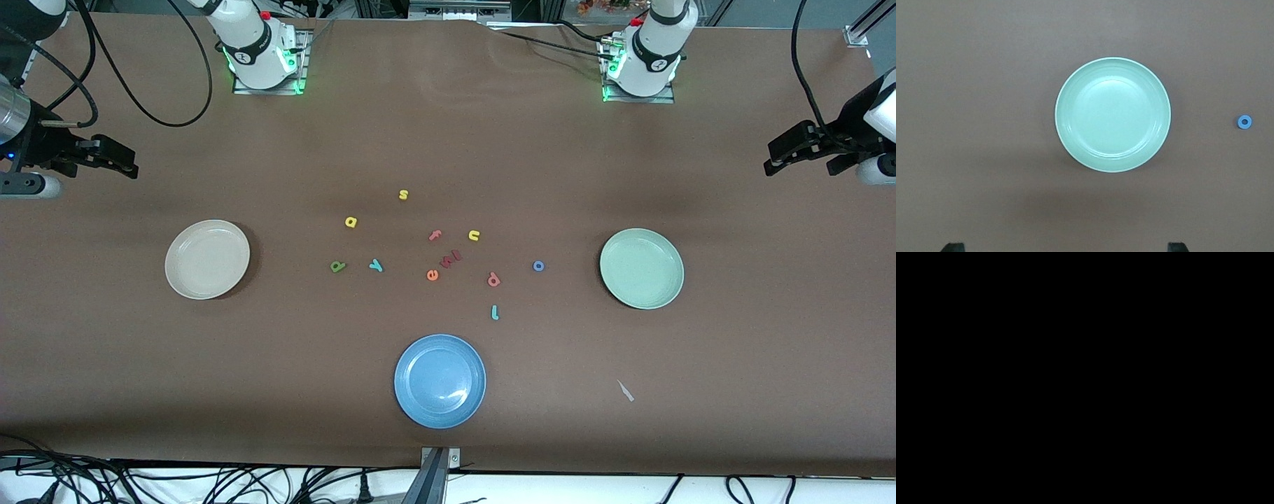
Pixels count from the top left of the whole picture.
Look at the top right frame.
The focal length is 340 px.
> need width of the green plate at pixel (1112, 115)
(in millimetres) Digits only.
197
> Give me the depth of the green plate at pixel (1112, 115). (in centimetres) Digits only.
60.3
